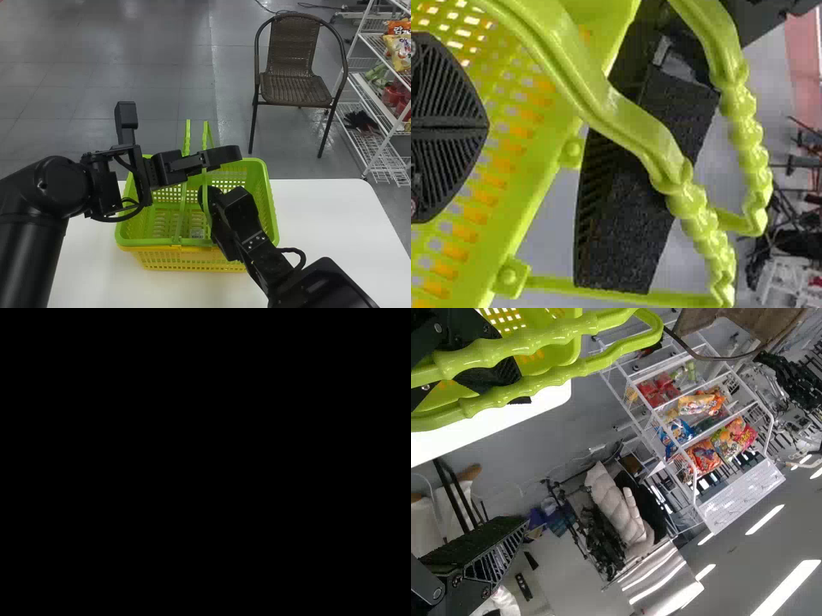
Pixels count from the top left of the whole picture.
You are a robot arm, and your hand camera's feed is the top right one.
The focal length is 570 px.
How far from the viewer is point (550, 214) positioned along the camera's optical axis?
6.981 feet

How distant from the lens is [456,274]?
33.9 cm

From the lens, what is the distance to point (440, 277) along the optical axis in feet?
1.117

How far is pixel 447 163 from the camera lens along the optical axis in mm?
227

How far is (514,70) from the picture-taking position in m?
0.386

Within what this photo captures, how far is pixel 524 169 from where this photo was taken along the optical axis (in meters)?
0.356

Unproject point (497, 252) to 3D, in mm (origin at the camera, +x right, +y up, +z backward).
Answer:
(-69, -57, -338)

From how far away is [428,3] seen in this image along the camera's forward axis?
1.416ft

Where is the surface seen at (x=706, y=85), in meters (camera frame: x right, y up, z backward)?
(0.031, 0.024, -0.192)

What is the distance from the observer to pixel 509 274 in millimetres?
333

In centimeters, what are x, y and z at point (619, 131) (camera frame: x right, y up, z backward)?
(0.1, 0.7, -17.7)

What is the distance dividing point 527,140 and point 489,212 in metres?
0.050

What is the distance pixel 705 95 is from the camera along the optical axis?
0.632 ft
